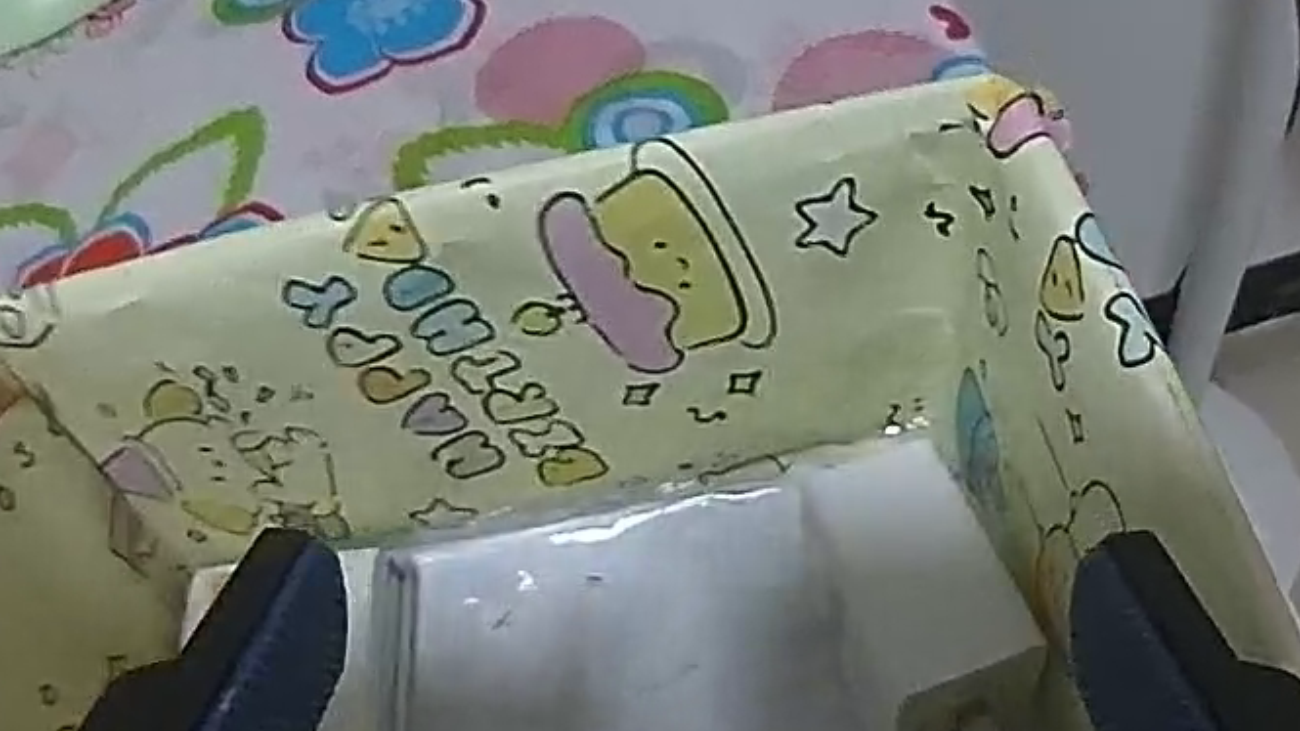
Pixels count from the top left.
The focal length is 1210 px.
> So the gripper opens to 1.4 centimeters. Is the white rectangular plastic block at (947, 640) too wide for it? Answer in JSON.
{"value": true}
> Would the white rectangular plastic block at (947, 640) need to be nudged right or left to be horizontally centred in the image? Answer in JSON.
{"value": "left"}
